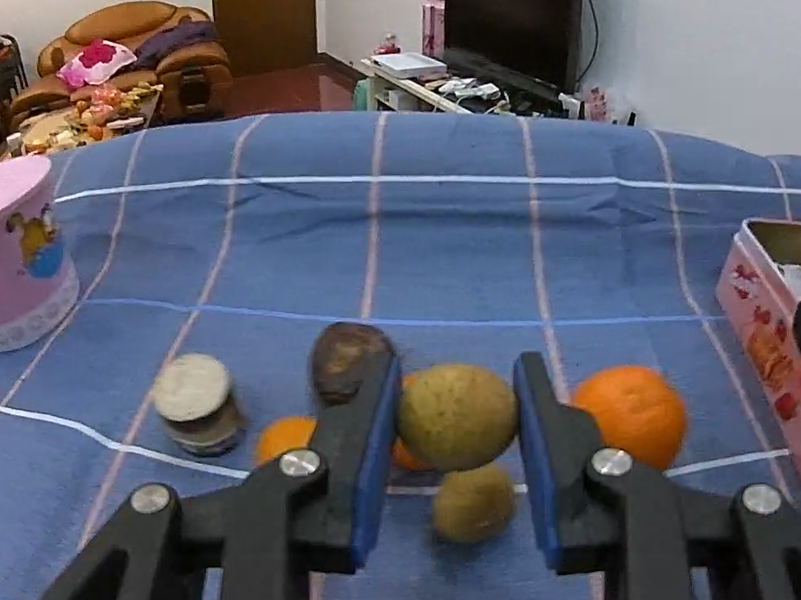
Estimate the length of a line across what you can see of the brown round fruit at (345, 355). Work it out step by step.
Real span ≈ 3.6 cm
Opposite edges: (314, 392), (371, 326)
Apparent span = sqrt((371 - 314)^2 + (392 - 326)^2) = 87 px
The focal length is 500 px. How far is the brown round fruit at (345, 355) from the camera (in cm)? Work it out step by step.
Distance = focal length * real span / apparent span = 500 * 3.6 / 87 = 20.7 cm
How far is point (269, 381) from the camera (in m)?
0.203
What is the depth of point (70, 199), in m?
0.292
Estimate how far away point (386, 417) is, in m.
0.097
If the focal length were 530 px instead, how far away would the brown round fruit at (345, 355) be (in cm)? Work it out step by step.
Distance = focal length * real span / apparent span = 530 * 3.6 / 87 = 21.9 cm
